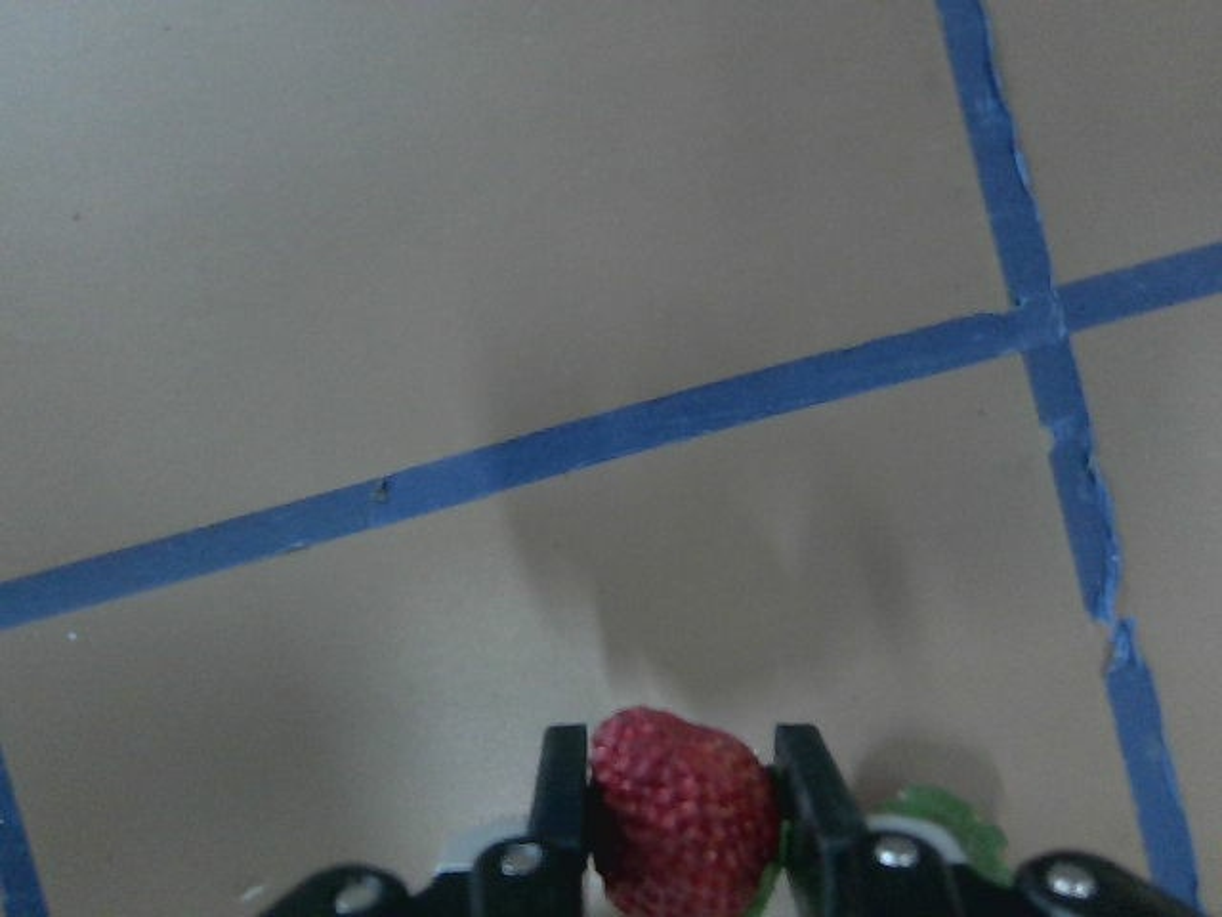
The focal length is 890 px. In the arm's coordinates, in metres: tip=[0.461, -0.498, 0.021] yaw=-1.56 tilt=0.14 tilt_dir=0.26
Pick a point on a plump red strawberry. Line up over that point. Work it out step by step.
Plump red strawberry: at (682, 820)
Spot straight below the gripper: (681, 780)
Gap right in the picture ≈ 0.000 m
Gap up in the picture ≈ -0.001 m
Picture right, in the arm's axes = (cos(yaw), sin(yaw)) = (cos(-1.56), sin(-1.56)) = (0.011, -1.000)
Picture up, in the arm's axes = (-sin(yaw), cos(yaw)) = (1.000, 0.011)
Move = gap right × picture right + gap up × picture up = 0.000 × (0.011, -1.000) + (-0.001) × (1.000, 0.011) = (-0.001, 0.000) m
Target = tip + move = (0.461, -0.498) + (-0.001, 0.000) = (0.460, -0.498) m
Distance to move = √((-0.001)² + 0.000²) = 0.001 m
Lined up to begin with (within 0.02 m)? 0.001 < 0.02, so yes
